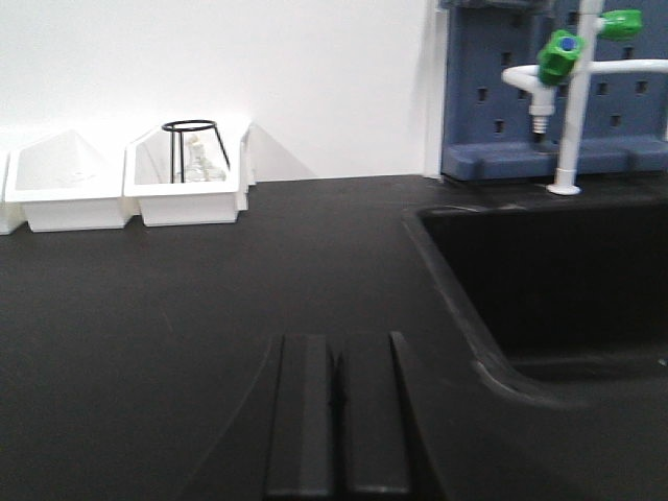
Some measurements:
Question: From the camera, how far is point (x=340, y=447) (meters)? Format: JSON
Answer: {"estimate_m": 0.083}

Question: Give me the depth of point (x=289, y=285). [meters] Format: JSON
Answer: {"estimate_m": 0.558}

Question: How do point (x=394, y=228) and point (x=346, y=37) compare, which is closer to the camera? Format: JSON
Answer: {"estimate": "point (x=394, y=228)"}

